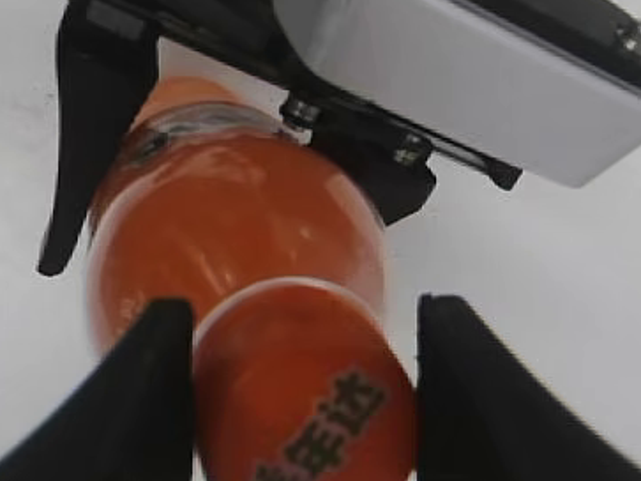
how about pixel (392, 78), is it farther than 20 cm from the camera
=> Nope
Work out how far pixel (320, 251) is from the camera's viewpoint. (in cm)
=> It's 14.2 cm away.
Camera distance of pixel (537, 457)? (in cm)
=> 8.2 cm.
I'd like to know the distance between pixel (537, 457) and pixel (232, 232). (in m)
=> 0.072 m
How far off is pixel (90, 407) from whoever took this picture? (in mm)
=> Roughly 91 mm from the viewpoint.
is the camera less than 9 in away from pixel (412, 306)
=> Nope
